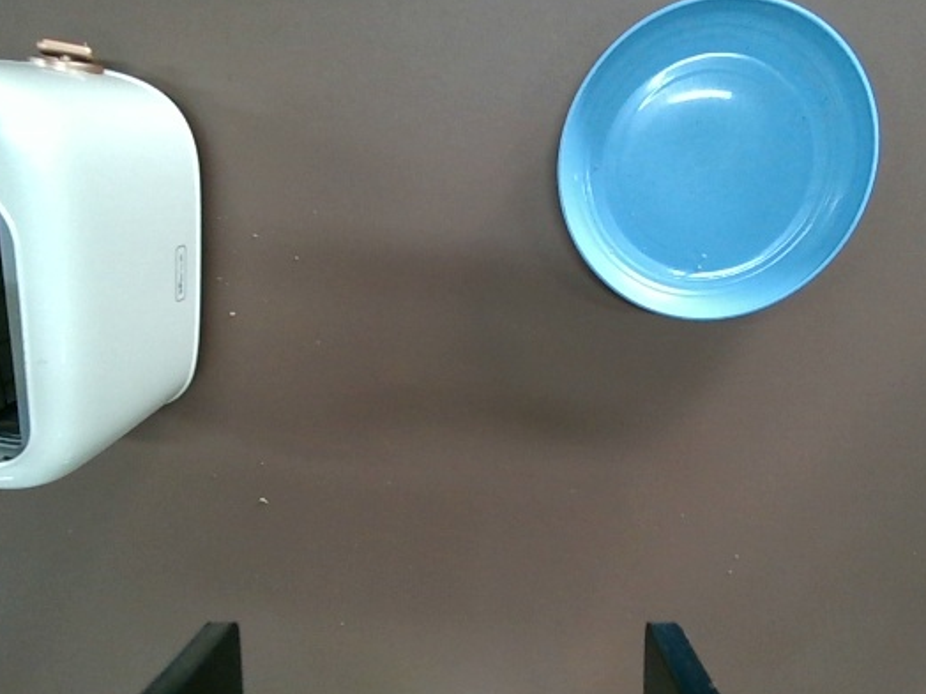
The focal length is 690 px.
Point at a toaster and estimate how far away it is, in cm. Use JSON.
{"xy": [60, 166], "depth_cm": 32.6}
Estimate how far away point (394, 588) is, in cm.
58.8
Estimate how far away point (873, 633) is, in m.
0.582
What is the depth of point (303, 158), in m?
0.464
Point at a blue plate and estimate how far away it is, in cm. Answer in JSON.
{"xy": [716, 166], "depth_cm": 44.8}
